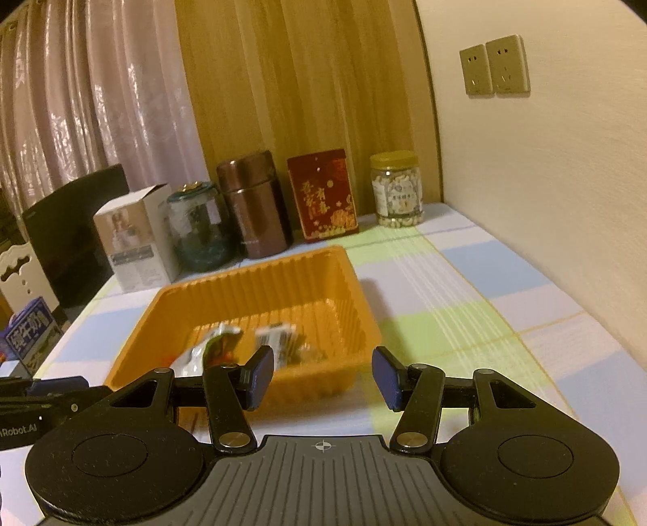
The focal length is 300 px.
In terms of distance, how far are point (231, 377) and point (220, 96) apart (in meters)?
0.596

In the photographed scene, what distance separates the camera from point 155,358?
317mm

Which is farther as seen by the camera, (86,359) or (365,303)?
(86,359)

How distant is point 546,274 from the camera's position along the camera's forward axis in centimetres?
34.8

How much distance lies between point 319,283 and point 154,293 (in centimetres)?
34.8

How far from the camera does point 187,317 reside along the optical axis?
1.314 feet

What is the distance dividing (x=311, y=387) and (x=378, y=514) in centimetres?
21.9

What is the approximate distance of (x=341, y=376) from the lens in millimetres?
242

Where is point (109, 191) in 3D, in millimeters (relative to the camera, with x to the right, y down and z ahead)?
(-668, -274, 750)

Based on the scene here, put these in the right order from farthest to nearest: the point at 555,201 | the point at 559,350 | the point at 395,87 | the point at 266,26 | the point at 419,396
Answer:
the point at 395,87, the point at 266,26, the point at 555,201, the point at 559,350, the point at 419,396

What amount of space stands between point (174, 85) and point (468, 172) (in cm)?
136.6

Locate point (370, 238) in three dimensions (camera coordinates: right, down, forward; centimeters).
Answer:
(8.7, -7.4, 54.8)

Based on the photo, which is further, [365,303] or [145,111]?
[145,111]

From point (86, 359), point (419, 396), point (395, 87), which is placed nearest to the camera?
point (419, 396)

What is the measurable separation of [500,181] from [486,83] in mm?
165

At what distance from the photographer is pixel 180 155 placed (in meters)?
1.300

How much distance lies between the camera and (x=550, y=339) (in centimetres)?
25.4

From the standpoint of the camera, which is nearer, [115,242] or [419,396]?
[419,396]

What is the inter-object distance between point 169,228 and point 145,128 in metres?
1.058

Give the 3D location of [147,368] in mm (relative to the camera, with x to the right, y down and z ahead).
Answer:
(-202, 103, 296)

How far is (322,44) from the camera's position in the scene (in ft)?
1.540

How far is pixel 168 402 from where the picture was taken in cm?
6.8

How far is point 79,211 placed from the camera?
62.6 centimetres
